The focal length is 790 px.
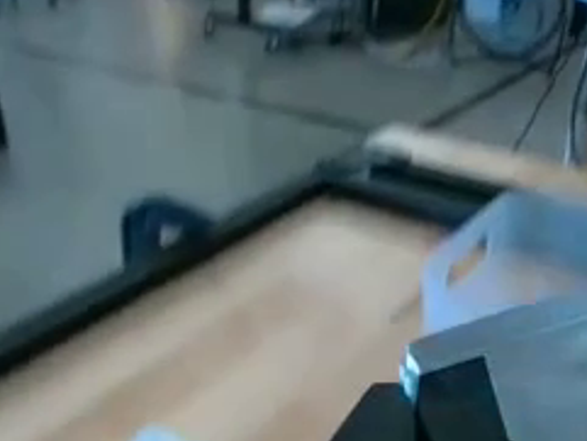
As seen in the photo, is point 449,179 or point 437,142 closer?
point 449,179

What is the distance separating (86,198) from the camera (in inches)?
108.42

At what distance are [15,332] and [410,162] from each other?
1.182ft

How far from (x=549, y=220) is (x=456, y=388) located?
38.4cm

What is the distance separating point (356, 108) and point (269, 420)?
3.206m

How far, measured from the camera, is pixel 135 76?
3.997 meters

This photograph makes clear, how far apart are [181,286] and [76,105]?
10.692 feet

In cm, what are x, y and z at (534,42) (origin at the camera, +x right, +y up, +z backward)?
(118.9, 86.9, -387.5)

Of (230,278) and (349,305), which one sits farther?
(230,278)

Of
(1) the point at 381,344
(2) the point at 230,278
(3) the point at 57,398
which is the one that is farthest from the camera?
(2) the point at 230,278

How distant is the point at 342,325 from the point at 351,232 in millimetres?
129

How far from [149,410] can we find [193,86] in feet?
11.624

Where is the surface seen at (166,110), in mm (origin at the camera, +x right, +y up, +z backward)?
(-546, 472, -3548)

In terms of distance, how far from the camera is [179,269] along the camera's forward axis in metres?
0.546

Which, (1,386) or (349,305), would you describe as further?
(349,305)

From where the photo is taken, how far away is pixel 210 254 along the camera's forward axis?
566 mm

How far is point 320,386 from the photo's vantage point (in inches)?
17.08

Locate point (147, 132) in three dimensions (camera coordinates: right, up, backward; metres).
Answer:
(-0.588, 0.350, -3.302)

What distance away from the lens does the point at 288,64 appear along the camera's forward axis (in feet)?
13.574

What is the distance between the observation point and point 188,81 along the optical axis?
390.3 centimetres

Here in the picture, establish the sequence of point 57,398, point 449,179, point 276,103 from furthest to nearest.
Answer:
1. point 276,103
2. point 449,179
3. point 57,398

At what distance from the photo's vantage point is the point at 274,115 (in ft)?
11.369

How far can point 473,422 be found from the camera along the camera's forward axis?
0.090 m
